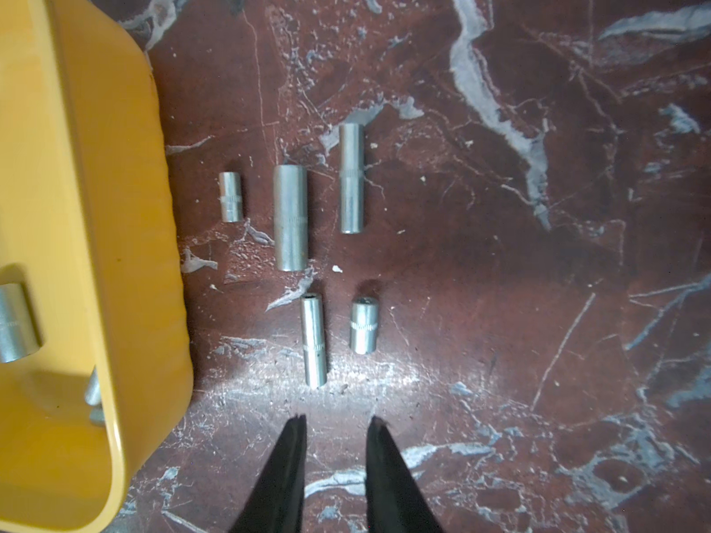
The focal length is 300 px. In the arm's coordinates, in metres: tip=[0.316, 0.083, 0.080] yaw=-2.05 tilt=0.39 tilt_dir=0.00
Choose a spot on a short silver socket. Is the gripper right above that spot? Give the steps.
Short silver socket: at (365, 306)
Spot straight below the gripper: (357, 355)
Error right in the image ≈ 0.003 m
Error up in the image ≈ 0.024 m
Image right, in the arm's axes = (cos(yaw), sin(yaw)) = (cos(-2.05), sin(-2.05)) = (-0.461, -0.887)
Image up, in the arm's axes = (-sin(yaw), cos(yaw)) = (0.887, -0.461)
Move = error right * image right + error up * image up = 0.003 * (-0.461, -0.887) + 0.024 * (0.887, -0.461) = (0.020, -0.014) m
New position = tip + move = (0.316, 0.083) + (0.020, -0.014) = (0.336, 0.069) m
Length of the move = sqrt(0.020^2 + (-0.014)^2) = 0.024 m
Lined up (within 0.02 m)? 0.024 >= 0.02, so no
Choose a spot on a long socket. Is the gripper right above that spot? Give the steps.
Long socket: at (291, 176)
Spot straight below the gripper: (357, 355)
Error right in the image ≈ -0.032 m
Error up in the image ≈ 0.083 m
Image right, in the arm's axes = (cos(yaw), sin(yaw)) = (cos(-2.05), sin(-2.05)) = (-0.461, -0.887)
Image up, in the arm's axes = (-sin(yaw), cos(yaw)) = (0.887, -0.461)
Move = error right * image right + error up * image up = -0.032 * (-0.461, -0.887) + 0.083 * (0.887, -0.461) = (0.088, -0.010) m
New position = tip + move = (0.316, 0.083) + (0.088, -0.010) = (0.404, 0.073) m
Length of the move = sqrt(0.088^2 + (-0.010)^2) = 0.089 m
Lined up (within 0.02 m)? 0.089 >= 0.02, so no
